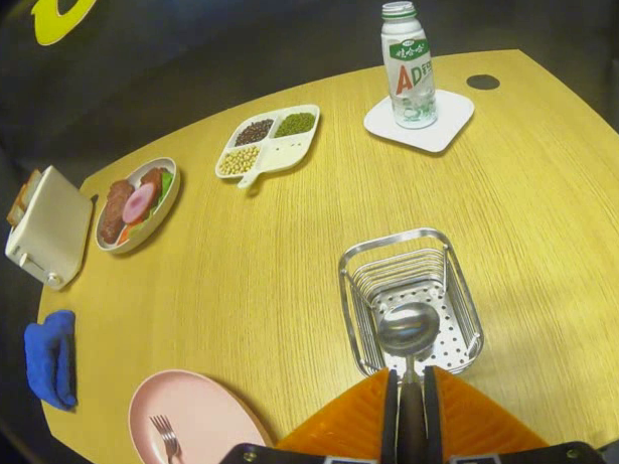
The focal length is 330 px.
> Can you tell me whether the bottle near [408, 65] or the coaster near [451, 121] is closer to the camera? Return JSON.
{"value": "bottle"}
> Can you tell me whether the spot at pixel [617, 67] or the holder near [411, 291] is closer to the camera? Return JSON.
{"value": "holder near [411, 291]"}
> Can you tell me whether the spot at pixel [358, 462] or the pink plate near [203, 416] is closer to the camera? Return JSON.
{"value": "spot at pixel [358, 462]"}
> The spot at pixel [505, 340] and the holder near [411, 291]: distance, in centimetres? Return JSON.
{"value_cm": 8.8}
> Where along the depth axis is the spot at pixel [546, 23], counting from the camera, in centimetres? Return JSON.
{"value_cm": 40.6}
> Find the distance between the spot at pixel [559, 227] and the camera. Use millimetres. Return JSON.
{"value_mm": 241}
